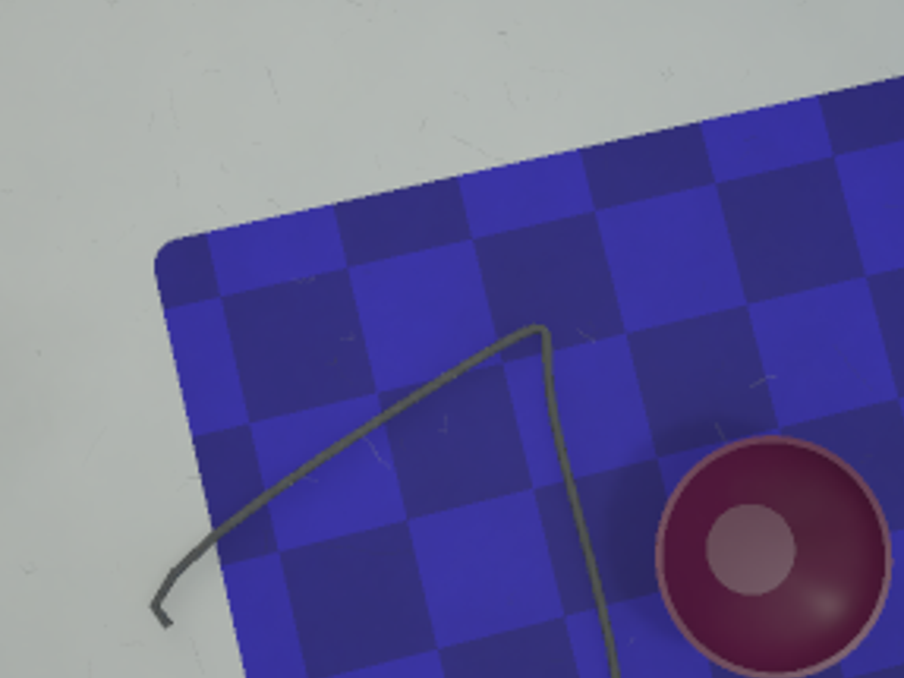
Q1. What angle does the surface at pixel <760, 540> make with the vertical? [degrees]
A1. 90°

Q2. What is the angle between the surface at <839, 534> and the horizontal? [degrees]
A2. 43°

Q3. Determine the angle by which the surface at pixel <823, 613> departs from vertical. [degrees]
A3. 45°

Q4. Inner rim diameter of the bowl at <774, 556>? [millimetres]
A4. 91 mm

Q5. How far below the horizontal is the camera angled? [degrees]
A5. 84°

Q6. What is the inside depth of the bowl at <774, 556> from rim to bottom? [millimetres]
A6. 29 mm

